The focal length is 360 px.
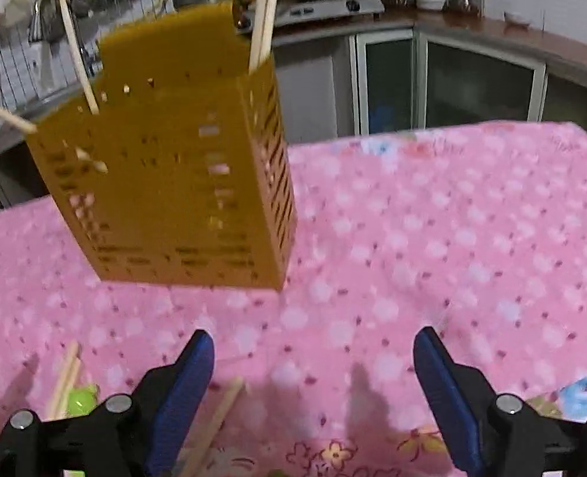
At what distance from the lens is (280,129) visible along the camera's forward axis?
0.730ft

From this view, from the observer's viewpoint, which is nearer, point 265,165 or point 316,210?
point 265,165

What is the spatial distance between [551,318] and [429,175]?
167mm

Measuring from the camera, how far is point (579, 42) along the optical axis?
92.2 cm

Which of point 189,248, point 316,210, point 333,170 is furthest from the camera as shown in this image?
point 333,170

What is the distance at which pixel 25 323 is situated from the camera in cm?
21.9

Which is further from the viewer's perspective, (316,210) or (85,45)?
(85,45)

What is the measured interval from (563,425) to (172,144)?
0.187 meters

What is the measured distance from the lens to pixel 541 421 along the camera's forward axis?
0.194 feet

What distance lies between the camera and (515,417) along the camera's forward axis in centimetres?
6.3

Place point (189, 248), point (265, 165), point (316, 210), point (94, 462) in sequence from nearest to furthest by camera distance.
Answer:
point (94, 462) < point (265, 165) < point (189, 248) < point (316, 210)

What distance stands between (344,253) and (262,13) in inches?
6.37

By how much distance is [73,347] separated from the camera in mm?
200

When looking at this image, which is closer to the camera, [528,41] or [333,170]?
[333,170]

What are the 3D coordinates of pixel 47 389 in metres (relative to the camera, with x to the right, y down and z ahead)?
(-0.159, 0.096, 0.175)

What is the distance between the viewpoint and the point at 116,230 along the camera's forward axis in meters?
0.212

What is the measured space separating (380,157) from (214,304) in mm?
207

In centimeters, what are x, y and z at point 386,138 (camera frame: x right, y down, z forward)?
(9.5, -10.4, 35.4)

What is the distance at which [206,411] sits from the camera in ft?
0.534

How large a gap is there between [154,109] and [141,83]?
0.299 ft

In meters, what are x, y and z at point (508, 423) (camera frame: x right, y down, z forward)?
(0.047, 0.042, 0.062)

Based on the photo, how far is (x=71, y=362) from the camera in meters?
0.190

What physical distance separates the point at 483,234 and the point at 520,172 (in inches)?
4.33
